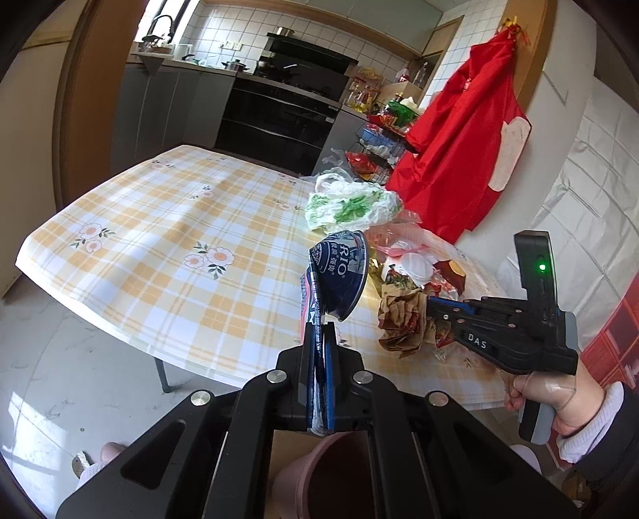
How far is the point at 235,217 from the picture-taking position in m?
0.405

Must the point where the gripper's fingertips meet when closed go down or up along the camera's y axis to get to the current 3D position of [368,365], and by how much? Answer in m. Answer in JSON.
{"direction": "down", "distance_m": 0.086}

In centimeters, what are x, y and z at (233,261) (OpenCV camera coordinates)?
(-11.5, -0.5, 32.3)

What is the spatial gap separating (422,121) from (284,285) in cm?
79.0

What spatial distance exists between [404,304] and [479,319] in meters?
0.087

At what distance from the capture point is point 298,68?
69.58 inches

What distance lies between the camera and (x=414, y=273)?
40.6 cm

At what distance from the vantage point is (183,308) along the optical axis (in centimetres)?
23.5

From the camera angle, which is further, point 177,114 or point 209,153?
point 177,114

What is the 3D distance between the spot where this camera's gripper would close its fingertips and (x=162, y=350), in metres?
0.169

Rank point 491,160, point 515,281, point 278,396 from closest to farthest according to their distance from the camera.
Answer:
point 278,396 → point 491,160 → point 515,281

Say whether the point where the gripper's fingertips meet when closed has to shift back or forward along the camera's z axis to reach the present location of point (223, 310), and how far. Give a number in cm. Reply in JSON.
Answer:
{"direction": "forward", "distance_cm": 12.7}

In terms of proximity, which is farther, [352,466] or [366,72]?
[366,72]

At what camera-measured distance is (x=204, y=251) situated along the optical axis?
1.028 feet

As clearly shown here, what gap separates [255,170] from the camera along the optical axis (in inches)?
24.52

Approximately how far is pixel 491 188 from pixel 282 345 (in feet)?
2.569

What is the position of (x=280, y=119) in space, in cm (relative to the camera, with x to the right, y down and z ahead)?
(-30.2, -119.5, 174.8)

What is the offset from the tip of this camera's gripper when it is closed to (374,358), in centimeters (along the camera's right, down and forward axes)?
(7.2, 8.3, 15.8)

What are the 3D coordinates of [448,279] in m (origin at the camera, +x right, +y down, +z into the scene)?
(0.265, 0.028, 0.448)

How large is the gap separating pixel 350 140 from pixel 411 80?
78.5 centimetres

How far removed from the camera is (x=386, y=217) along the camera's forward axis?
42.1cm

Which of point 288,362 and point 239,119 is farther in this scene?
point 239,119

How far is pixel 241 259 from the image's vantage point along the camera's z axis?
33.3cm

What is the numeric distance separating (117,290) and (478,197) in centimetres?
90.6

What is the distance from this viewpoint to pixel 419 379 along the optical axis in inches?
11.17

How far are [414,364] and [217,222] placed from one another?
1.218ft

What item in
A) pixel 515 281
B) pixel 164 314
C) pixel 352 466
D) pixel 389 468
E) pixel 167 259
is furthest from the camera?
pixel 515 281
